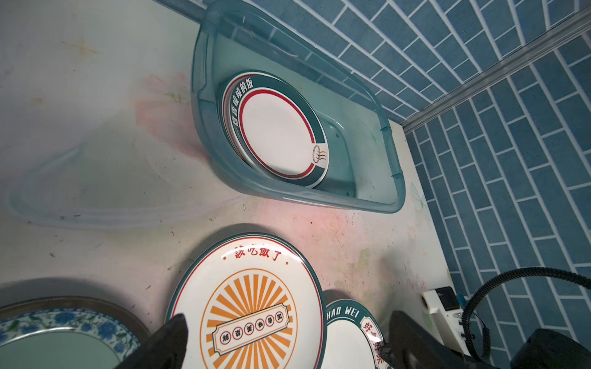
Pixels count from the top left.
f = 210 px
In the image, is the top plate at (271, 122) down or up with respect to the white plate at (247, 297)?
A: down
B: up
B: up
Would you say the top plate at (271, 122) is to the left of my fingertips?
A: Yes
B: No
A: Yes
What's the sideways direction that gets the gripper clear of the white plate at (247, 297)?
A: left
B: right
B: right
